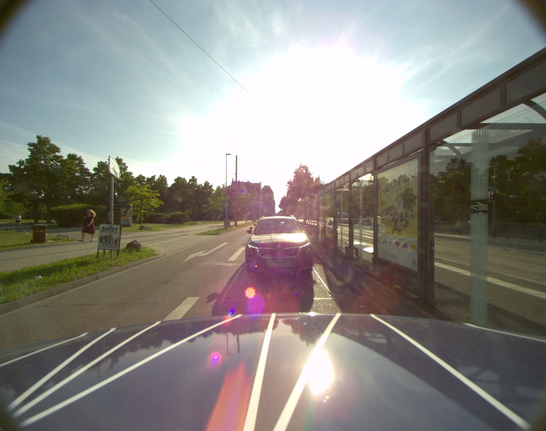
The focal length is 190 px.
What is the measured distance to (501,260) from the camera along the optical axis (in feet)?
25.2

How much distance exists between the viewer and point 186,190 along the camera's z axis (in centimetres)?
5112

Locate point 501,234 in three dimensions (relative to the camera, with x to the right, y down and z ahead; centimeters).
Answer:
(1399, 102, 1180)

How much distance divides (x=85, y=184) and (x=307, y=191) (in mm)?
40662

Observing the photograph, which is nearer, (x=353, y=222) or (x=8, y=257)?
(x=353, y=222)

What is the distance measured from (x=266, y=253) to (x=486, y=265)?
3.47 m

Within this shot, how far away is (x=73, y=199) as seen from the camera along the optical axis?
33.4 metres

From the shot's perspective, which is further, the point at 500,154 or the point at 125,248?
the point at 125,248

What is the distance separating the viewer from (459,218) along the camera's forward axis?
73.3 feet

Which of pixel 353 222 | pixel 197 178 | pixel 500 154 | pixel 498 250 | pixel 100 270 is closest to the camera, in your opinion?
pixel 500 154

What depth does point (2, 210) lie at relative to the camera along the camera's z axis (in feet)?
54.9

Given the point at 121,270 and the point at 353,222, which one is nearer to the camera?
the point at 353,222

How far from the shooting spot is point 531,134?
259 cm

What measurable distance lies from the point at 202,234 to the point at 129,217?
11847mm

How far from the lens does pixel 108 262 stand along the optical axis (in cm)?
642

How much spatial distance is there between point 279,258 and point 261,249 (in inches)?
19.9

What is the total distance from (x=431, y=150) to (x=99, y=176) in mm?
56364

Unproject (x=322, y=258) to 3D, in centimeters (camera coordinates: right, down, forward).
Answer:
(171, 145, 684)

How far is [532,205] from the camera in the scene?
18219 mm

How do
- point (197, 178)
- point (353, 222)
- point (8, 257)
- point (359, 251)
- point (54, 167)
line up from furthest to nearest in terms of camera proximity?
point (197, 178)
point (54, 167)
point (8, 257)
point (353, 222)
point (359, 251)

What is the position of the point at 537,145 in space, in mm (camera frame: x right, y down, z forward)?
(3876, -1055, 2820)

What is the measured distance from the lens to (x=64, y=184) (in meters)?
31.3

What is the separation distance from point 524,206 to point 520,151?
2755cm
